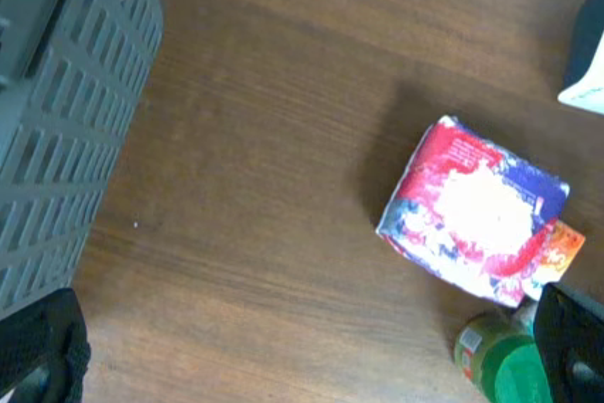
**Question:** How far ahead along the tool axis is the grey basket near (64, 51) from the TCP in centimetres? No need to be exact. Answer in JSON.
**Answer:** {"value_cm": 14}

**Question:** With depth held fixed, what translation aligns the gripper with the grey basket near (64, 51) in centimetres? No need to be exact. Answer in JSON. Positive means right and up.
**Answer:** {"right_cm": -12, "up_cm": 2}

